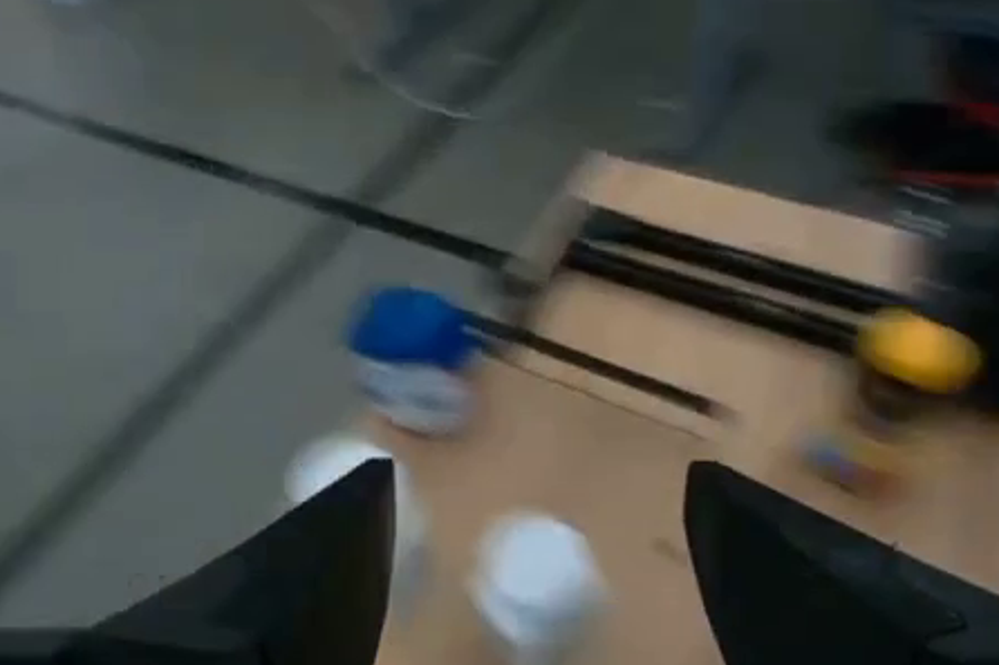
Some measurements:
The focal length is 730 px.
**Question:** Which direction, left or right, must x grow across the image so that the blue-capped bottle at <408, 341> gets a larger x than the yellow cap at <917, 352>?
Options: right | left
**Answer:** left

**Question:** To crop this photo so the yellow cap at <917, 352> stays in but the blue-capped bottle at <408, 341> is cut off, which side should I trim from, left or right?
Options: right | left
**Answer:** left

